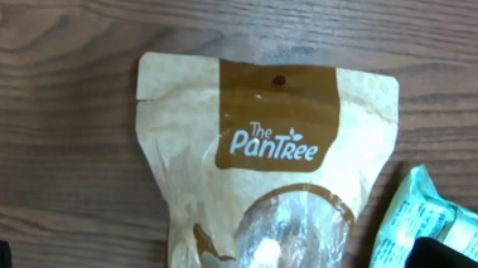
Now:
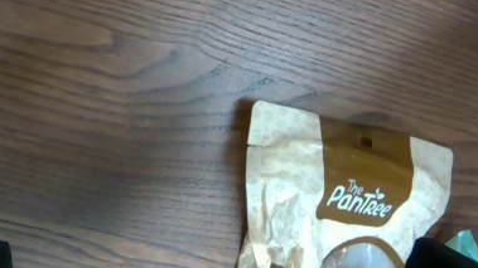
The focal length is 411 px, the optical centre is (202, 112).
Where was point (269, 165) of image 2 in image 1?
[158, 118]
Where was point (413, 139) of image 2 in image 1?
[340, 70]
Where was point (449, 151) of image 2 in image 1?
[392, 79]
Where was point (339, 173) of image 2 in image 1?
[239, 116]
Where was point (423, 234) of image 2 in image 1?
[374, 176]
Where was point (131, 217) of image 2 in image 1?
[52, 189]
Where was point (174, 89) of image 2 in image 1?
[71, 55]
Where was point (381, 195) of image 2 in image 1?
[298, 136]
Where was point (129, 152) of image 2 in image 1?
[38, 125]
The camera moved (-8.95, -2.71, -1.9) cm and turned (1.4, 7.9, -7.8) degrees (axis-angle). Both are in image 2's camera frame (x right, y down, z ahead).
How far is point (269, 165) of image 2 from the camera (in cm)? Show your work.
Match in image 1: (158, 118)
Lens distortion: small
With the camera's turn undone = (158, 118) rotated by (-1.4, -7.9, 7.8) degrees = (98, 118)
Shift in x = 98 - 269 = -171 px
Pixels from centre = 98 - 202 = -104 px
Depth = (focal length * move right - pixels from centre * move ahead) / shift = (411 * (-8.95) - (-104) * (-1.9)) / (-171) = (-3678.45 - 197.6) / (-171) = -3876.05 / (-171) = 22.7 cm
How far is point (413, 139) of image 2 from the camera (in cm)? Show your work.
Match in image 1: (340, 70)
Lens distortion: small
With the camera's turn undone = (340, 70) rotated by (-1.4, -7.9, 7.8) degrees = (283, 96)
Shift in x = 283 - 413 = -130 px
Pixels from centre = 283 - 202 = 81 px
Depth = (focal length * move right - pixels from centre * move ahead) / shift = (411 * (-8.95) - 81 * (-1.9)) / (-130) = (-3678.45 - (-153.9)) / (-130) = -3524.55 / (-130) = 27.1 cm
